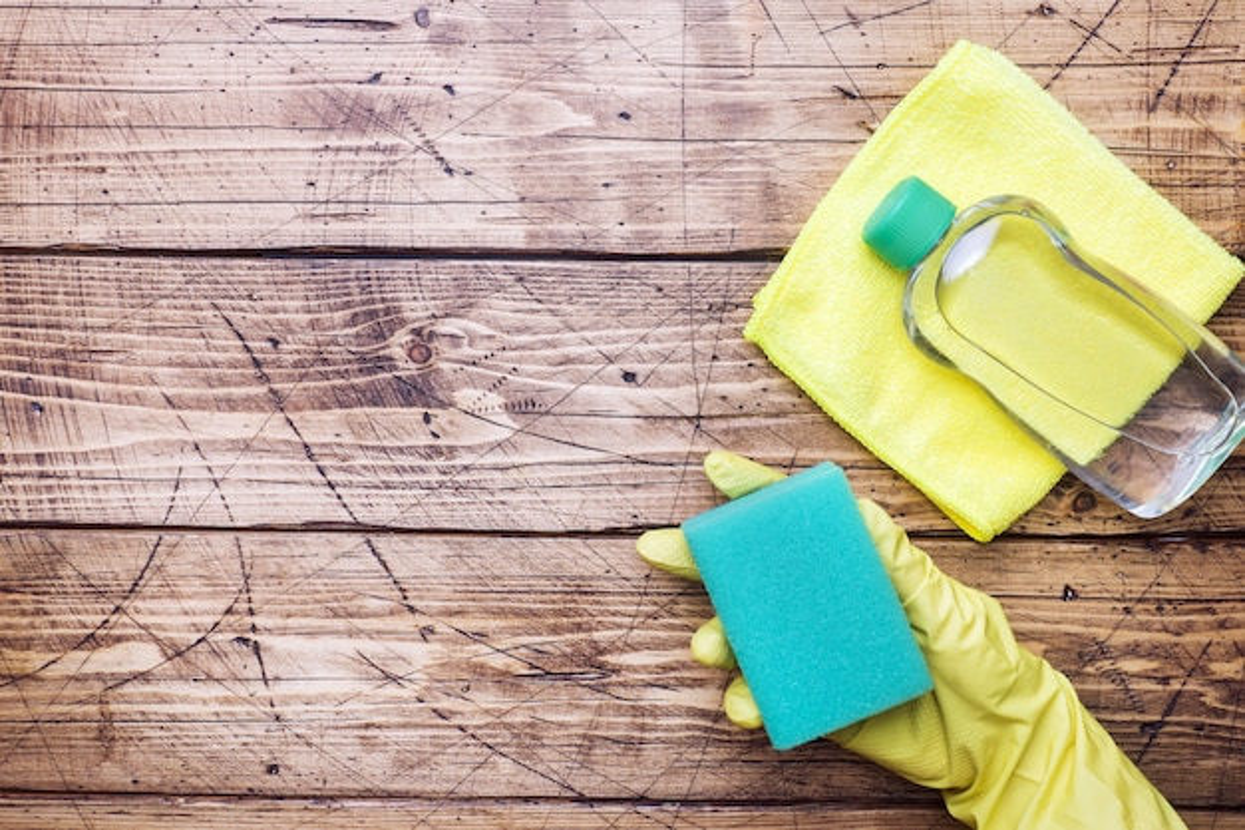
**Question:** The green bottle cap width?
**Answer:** Roughly 3.3 cm.

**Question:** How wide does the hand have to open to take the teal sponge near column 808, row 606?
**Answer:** Roughly 6.6 cm.

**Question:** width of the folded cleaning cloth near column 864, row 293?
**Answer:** Roughly 15.9 cm.

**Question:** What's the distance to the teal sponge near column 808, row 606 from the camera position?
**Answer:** Roughly 59.7 cm.

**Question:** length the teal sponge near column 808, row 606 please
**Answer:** Roughly 9.6 cm.

